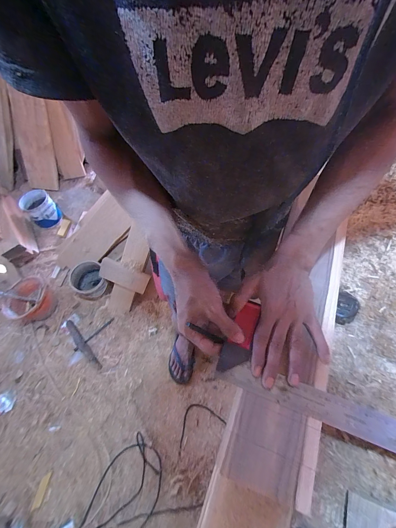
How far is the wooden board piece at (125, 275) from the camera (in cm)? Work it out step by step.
Endpoints: (100, 265), (147, 285)
Actual span ≈ 25.7 cm
Apparent span = √((147 - 100)² + (285 - 265)²) = 51 px
Focal length ≈ 250 px
Distance from the camera = focal length · actual span / apparent span = 250 · 25.7 / 51 = 126.0 cm
